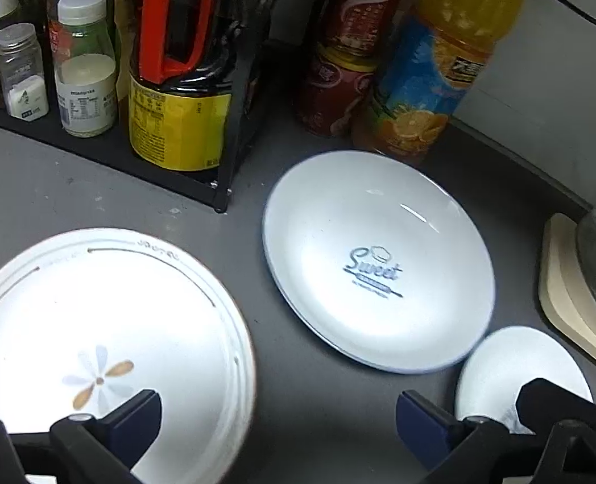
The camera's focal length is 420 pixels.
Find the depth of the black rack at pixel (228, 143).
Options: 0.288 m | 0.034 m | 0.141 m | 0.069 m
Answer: 0.288 m
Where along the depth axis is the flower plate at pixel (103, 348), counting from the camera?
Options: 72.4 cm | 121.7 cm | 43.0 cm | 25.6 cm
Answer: 25.6 cm
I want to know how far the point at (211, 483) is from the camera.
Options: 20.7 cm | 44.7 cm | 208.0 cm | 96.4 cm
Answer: 20.7 cm
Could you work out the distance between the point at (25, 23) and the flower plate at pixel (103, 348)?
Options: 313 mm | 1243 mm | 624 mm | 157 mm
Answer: 313 mm
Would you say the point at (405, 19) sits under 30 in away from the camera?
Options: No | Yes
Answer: Yes
